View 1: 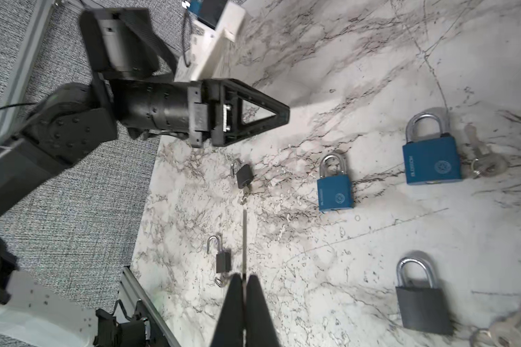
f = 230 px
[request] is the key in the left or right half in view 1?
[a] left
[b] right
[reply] b
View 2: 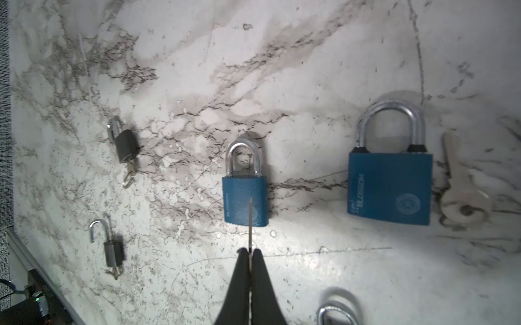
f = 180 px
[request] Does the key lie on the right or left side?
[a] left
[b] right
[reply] b
